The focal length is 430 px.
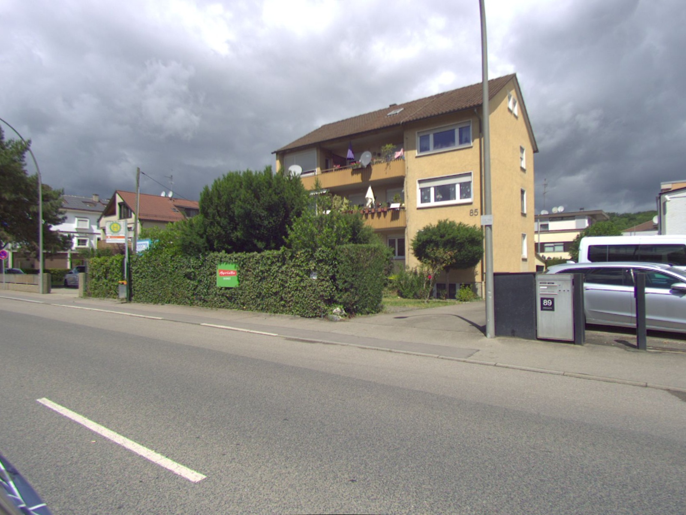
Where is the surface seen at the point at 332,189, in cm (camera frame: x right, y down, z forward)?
(-64, -426, 2734)

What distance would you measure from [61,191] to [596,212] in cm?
5690

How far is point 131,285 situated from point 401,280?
12291 mm

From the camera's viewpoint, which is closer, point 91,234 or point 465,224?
point 465,224

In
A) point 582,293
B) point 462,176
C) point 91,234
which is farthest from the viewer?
point 91,234

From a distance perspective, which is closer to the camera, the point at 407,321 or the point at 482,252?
the point at 407,321

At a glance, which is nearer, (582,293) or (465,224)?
(582,293)

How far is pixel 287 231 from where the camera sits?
1448 cm

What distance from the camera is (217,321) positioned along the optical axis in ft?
39.1

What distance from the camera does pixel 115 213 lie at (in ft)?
162

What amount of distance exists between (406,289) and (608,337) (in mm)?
12701

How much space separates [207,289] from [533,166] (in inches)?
917

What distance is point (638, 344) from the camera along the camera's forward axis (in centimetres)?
768

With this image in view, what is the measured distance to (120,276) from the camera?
18.9m

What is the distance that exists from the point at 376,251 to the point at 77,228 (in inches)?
2509

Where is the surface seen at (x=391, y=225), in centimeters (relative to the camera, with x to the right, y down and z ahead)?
(270, -173, 2388)

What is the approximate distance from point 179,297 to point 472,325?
1105cm

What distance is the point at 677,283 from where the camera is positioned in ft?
26.8

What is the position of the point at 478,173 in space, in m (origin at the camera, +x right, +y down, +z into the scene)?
(6.76, -4.05, 21.30)

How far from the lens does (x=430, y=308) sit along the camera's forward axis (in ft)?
49.6

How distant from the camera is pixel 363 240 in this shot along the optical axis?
1325cm

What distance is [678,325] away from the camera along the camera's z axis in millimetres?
8228

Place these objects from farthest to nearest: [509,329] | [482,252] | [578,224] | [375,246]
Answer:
[578,224] > [482,252] > [375,246] > [509,329]
